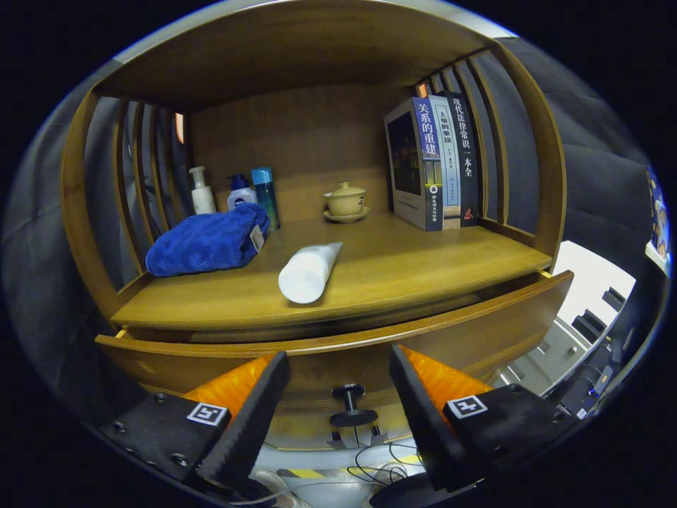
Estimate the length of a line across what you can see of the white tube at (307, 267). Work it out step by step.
Physical size ≈ 3.4 cm
Opposite edges: (289, 260), (328, 276)
Apparent size = √((328 − 289)² + (276 − 260)²) = 42 px
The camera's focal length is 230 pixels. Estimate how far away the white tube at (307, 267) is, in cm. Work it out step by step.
Distance from the camera = focal length × physical size / apparent size = 230 × 3.4 / 42 = 18.6 cm
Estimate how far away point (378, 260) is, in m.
0.269
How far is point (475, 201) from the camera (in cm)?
33.0
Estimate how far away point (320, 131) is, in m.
0.463
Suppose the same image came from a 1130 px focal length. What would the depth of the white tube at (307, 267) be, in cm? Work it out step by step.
Distance from the camera = focal length × physical size / apparent size = 1130 × 3.4 / 42 = 91.5 cm
